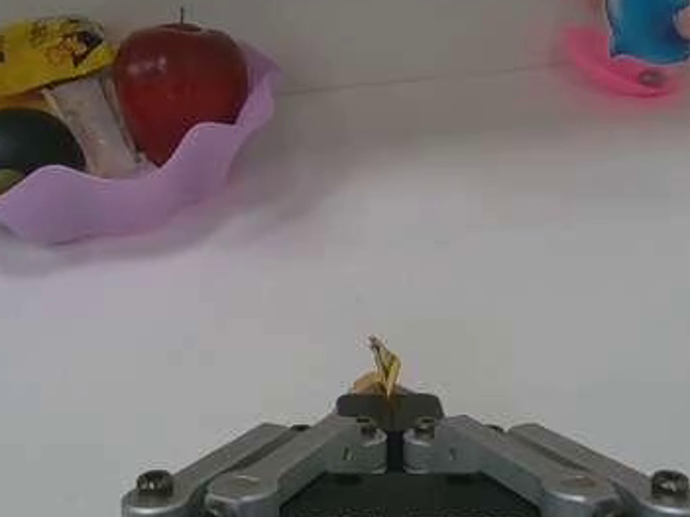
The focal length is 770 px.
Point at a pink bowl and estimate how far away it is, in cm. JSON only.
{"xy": [61, 205], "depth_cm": 36.9}
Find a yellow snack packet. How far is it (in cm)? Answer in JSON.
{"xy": [30, 56], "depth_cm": 42.7}
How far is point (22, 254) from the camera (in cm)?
39.7
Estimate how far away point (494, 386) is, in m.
0.295
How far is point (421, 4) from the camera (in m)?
0.536
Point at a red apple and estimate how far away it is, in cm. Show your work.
Pixel: (179, 75)
Endpoints: (122, 113), (237, 45)
Apparent size = √((237 − 122)² + (113 − 45)²) = 134 px
Actual size ≈ 7.4 cm
Depth = focal length × actual size / apparent size = 770 × 7.4 / 134 = 42.5 cm
